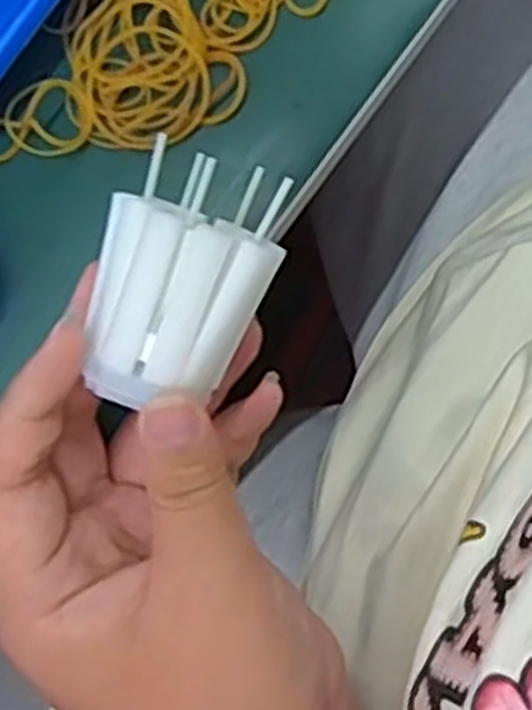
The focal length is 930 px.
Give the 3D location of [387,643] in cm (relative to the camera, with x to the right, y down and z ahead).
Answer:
(4.5, 10.2, 36.0)

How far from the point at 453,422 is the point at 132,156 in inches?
6.42

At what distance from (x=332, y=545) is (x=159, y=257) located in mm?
186

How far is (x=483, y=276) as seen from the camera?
0.397 metres

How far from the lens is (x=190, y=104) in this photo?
0.340m

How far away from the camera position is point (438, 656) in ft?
0.936

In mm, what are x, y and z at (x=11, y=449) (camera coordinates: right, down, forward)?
(-66, 23, 265)

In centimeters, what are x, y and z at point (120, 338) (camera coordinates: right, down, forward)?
(-3.9, -0.6, 26.4)

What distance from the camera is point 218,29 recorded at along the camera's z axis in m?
0.340

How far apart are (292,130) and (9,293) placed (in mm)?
118

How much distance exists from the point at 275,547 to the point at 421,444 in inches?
4.09

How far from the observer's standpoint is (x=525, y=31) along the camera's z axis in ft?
1.740

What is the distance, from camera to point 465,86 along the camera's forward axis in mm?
533

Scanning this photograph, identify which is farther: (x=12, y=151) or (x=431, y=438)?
(x=431, y=438)

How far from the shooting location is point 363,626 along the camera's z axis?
1.219ft

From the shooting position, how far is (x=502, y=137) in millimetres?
494

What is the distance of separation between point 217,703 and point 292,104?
202 mm

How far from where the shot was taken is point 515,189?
47.1 centimetres

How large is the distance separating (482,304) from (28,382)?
8.00 inches
